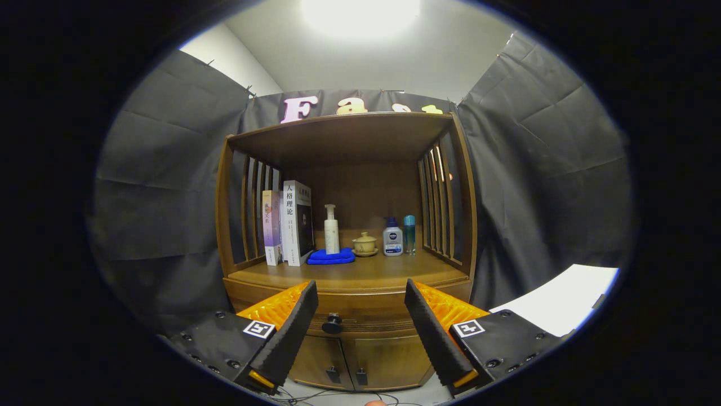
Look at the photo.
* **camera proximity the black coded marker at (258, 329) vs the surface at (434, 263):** The black coded marker at (258, 329)
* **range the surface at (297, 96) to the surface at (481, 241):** 76.6 in
